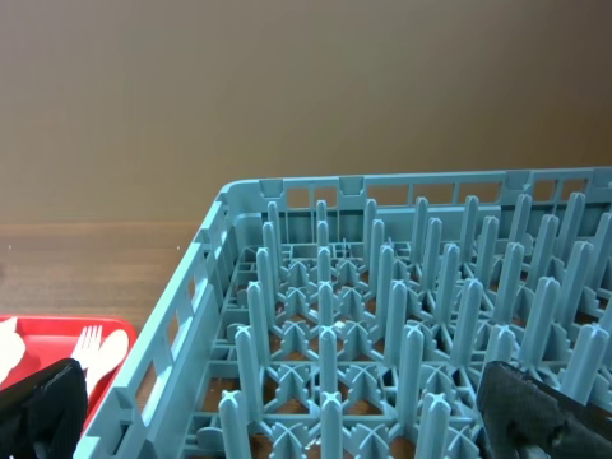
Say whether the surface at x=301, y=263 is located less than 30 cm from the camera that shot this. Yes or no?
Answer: no
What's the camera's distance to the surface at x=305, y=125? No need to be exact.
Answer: It's about 57 cm away.
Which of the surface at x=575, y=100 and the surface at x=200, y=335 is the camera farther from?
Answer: Farther: the surface at x=575, y=100
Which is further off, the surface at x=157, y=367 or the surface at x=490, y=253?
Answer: The surface at x=490, y=253 is the more distant one.
